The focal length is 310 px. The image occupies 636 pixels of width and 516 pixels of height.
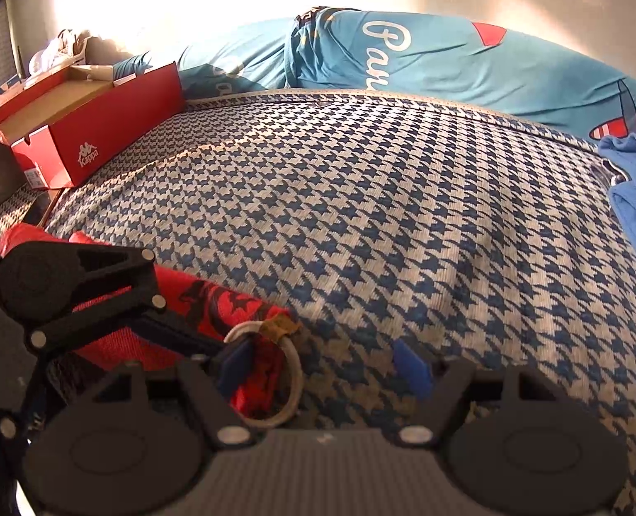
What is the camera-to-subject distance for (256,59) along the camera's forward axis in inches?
21.32

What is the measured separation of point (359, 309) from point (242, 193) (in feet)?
0.621

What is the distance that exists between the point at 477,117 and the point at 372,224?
1.064ft

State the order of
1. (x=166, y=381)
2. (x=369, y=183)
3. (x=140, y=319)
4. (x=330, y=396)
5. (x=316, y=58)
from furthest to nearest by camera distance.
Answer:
(x=316, y=58) > (x=369, y=183) > (x=330, y=396) > (x=140, y=319) > (x=166, y=381)

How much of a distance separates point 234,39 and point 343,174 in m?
0.502

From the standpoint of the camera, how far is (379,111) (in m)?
0.436

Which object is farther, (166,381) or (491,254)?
(491,254)

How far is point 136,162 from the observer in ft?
1.436

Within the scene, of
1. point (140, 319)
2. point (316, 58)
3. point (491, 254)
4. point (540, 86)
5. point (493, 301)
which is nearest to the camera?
point (140, 319)

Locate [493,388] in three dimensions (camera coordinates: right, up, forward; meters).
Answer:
(0.057, -0.042, 0.083)

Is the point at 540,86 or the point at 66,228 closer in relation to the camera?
the point at 66,228

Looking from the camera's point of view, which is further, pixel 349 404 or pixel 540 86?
pixel 540 86

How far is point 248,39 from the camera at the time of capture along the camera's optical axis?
528mm

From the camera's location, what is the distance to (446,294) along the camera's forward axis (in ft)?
0.610

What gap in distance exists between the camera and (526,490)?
0.032 meters

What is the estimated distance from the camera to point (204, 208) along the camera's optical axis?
0.300 metres

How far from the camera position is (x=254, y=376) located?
0.150 meters

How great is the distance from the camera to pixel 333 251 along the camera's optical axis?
0.232 meters

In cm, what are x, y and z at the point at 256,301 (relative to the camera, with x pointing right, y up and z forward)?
(-3.7, -2.6, 18.2)

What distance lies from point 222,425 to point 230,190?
0.957 feet

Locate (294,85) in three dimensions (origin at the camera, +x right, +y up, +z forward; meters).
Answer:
(-0.046, 0.338, 0.540)

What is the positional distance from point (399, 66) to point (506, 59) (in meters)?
0.191

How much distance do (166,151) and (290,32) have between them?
332mm
